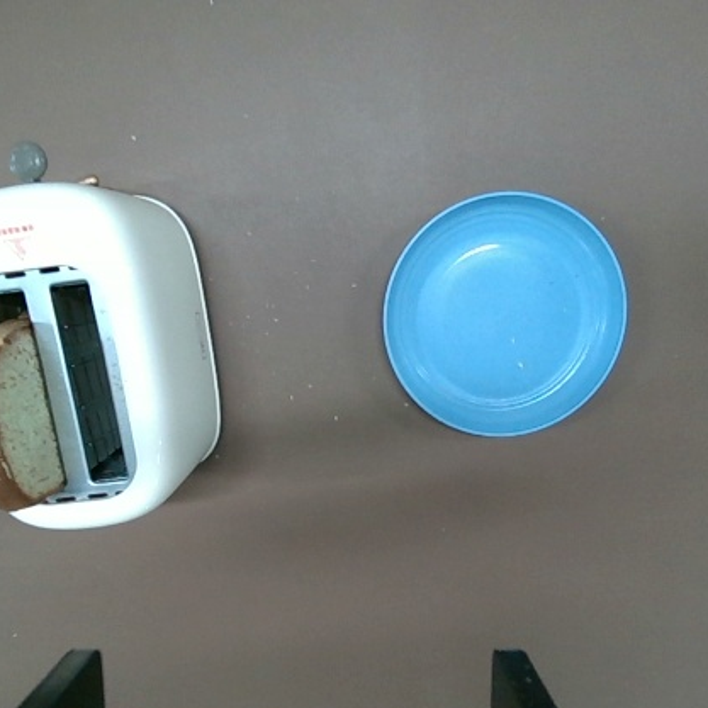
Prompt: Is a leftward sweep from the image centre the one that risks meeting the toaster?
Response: Yes

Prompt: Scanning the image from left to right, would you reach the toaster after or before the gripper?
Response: Before

